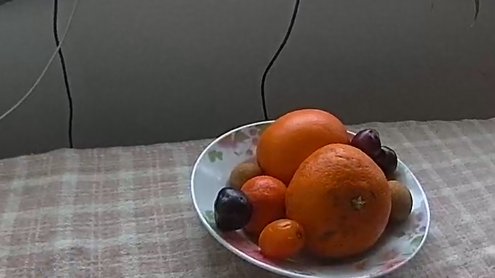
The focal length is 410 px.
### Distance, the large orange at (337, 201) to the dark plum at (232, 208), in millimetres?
approx. 64 mm

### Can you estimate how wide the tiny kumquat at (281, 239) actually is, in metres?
approx. 0.028 m

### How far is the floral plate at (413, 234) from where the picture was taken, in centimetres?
approx. 26.2 cm

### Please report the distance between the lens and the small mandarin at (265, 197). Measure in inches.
approx. 10.6 in

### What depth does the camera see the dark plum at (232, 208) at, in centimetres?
approx. 25.1 cm

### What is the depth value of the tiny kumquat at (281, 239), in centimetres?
approx. 23.8 cm

